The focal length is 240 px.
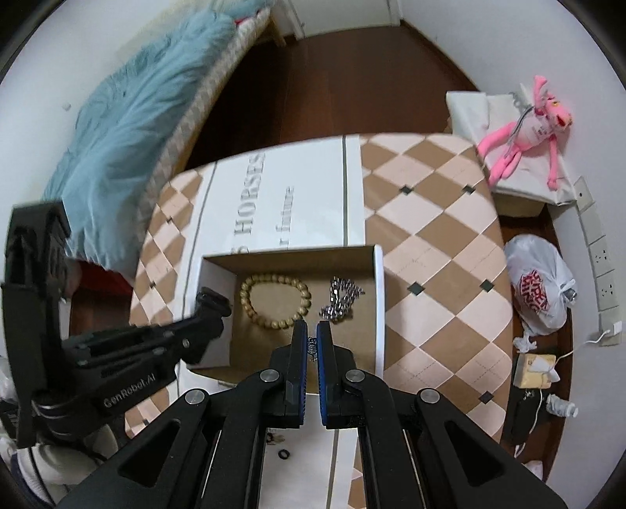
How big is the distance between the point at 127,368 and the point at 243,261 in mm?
171

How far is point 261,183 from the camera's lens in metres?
0.333

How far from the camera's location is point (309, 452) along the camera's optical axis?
210 millimetres

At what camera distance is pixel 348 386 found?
73 mm

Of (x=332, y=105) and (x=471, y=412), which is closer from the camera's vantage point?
(x=471, y=412)

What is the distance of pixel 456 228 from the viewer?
0.776 ft

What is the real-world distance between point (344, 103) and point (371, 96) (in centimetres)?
14.0

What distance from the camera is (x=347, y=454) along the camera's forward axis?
19.9cm

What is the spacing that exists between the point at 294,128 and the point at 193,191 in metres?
0.809

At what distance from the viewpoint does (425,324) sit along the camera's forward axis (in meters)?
0.220

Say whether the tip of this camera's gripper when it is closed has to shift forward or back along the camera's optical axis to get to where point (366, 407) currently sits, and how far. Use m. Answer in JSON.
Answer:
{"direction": "back", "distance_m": 0.068}

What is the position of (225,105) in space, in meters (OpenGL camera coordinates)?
(-0.557, 1.044, -1.245)

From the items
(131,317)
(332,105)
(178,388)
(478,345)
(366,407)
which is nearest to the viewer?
(366,407)

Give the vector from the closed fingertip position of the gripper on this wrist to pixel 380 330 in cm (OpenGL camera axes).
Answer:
(4.9, -1.0, -3.7)

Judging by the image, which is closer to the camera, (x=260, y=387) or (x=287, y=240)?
(x=260, y=387)

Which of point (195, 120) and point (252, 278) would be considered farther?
point (195, 120)

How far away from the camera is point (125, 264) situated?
1.268 ft

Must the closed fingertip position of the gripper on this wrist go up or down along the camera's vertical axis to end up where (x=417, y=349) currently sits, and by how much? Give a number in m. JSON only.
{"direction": "down", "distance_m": 0.046}

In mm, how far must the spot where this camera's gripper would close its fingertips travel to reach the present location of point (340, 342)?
121

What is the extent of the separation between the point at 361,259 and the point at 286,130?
3.347 feet

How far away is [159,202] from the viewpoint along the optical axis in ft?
1.334

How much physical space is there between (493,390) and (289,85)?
5.177 feet

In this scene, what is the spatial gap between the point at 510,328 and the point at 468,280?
7.6cm

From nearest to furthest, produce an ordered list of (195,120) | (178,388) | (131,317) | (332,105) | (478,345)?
(478,345) < (178,388) < (131,317) < (195,120) < (332,105)

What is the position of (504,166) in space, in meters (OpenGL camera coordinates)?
(0.520, 0.268, -0.451)

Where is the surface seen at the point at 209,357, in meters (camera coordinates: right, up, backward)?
(-0.110, -0.098, -0.232)

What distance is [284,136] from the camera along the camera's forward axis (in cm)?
99.1
